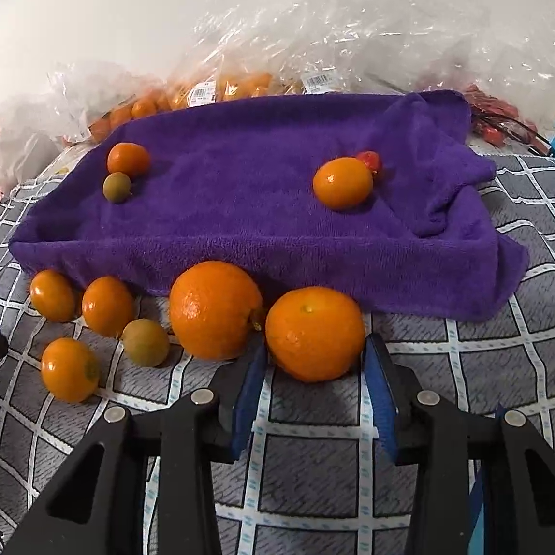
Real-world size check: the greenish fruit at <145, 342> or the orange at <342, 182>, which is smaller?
the greenish fruit

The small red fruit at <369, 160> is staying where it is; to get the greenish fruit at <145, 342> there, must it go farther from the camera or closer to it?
farther

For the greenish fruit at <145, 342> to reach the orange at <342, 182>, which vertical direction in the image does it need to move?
up

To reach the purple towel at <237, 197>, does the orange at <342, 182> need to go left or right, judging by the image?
left

